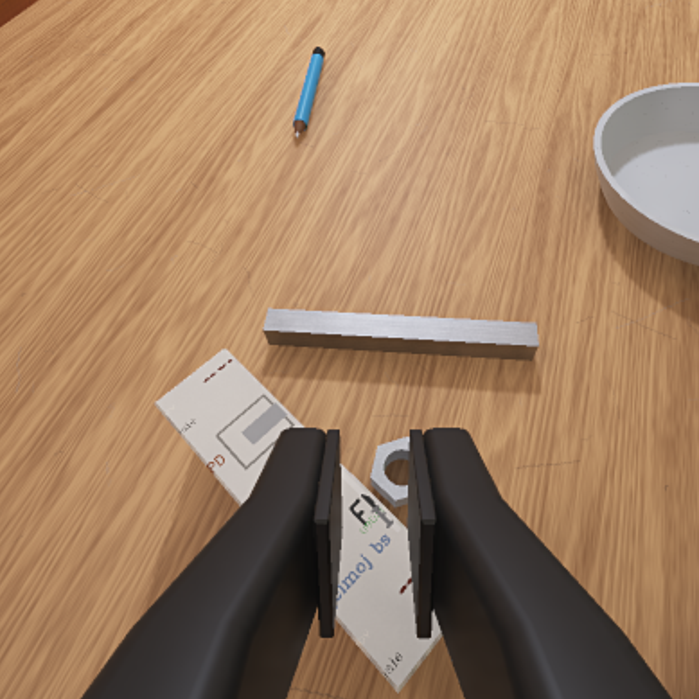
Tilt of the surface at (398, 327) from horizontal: 1°
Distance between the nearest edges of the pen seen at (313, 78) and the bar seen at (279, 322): 12.0 cm
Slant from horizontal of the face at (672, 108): 63°
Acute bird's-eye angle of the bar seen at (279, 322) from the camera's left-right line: 6°
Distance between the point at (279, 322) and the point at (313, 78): 17.9 cm
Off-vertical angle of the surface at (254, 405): 90°
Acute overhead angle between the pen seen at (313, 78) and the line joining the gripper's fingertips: 85°
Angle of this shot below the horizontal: 60°
